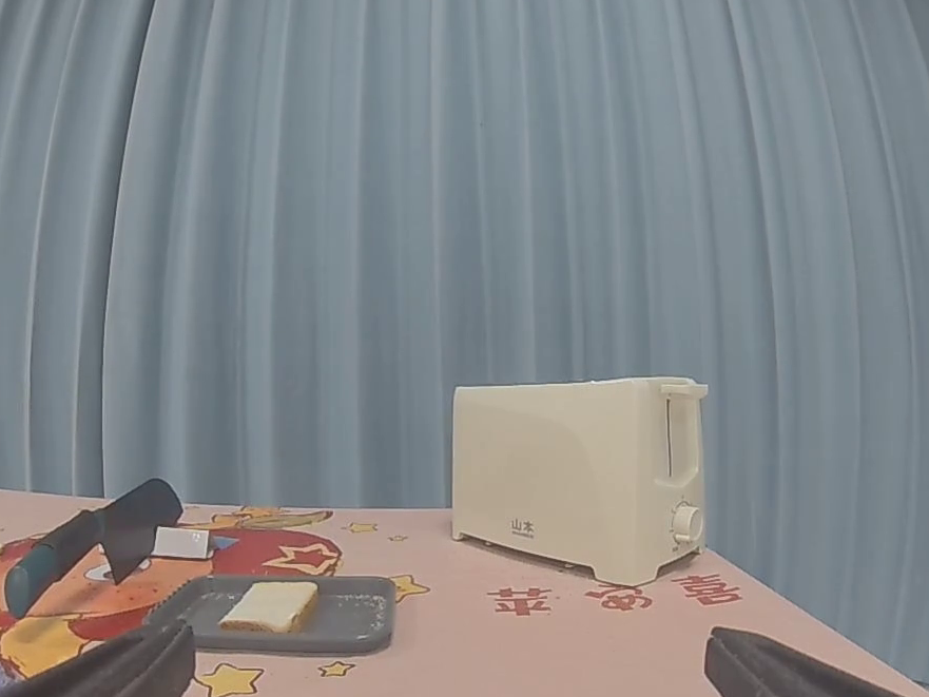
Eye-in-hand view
1. Could you estimate how far the cream toaster at column 584, row 475 is from the camera? Use mm. Reply in plain English.
It's 421 mm away.
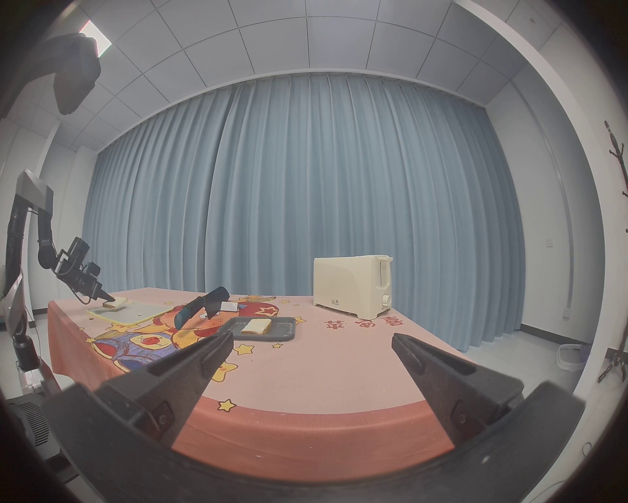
2. Could you estimate how far the grey tray at column 282, row 330 is from the camera? Use mm. Reply in plain English.
It's 331 mm away.
